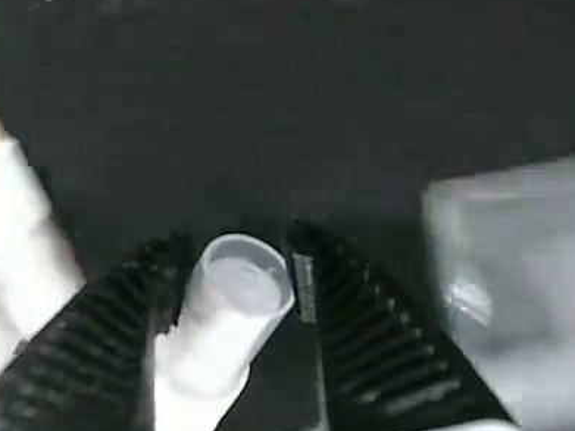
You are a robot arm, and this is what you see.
### Camera-to-pixel [47, 227] range? No need to be exact.
approx. 6in

### Camera-to-pixel [94, 61] range? No need to be exact.
approx. 5in

### Camera-to-pixel [275, 428] range? No need to be exact.
approx. 7in

### Camera-to-pixel [166, 84] range? No need to be exact.
approx. 5in

### Camera-to-pixel [349, 108] range? No need to be exact.
approx. 5in

